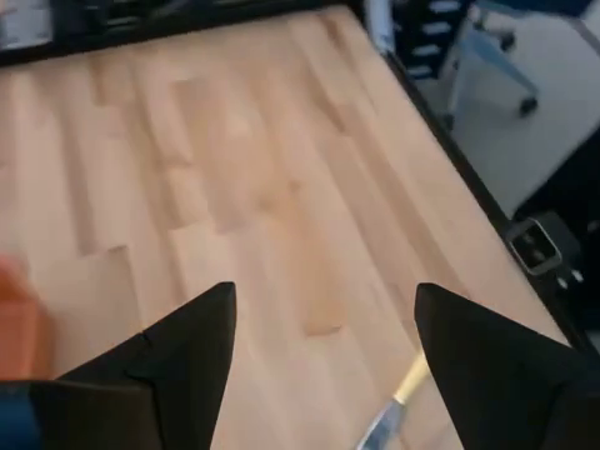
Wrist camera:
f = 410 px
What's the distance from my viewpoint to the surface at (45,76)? around 18.6 in
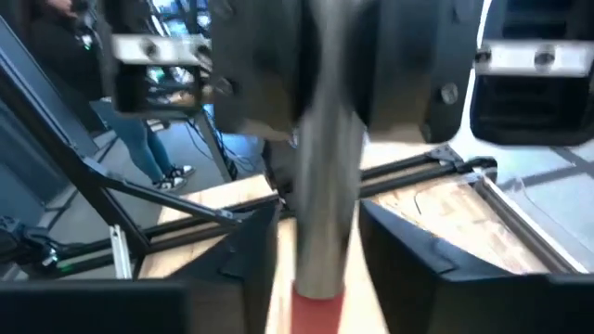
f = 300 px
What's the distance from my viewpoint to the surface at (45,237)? around 26.7 in
